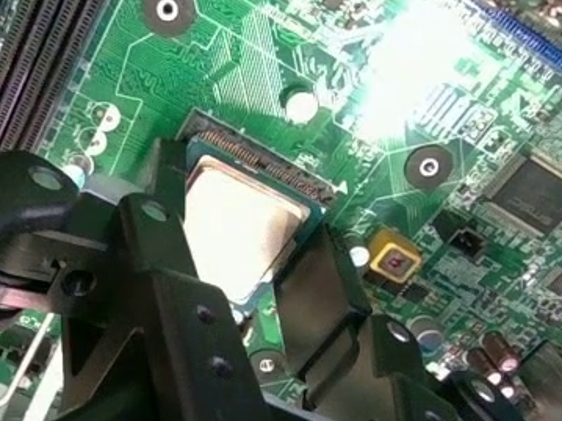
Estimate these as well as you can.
Can you measure the cpu @ (237, 218) to the point at (138, 407), in cm?
8.2
At what distance from the camera does the point at (353, 390) appear, in cm?
11.5
Estimate the distance from the camera to the point at (129, 185). Give it in cm.
15.1
Is the cpu @ (237, 218) more distant from the camera than 7.5 centimetres?
Yes.
Farther one, the point at (428, 111) or the point at (138, 407)?
point at (428, 111)
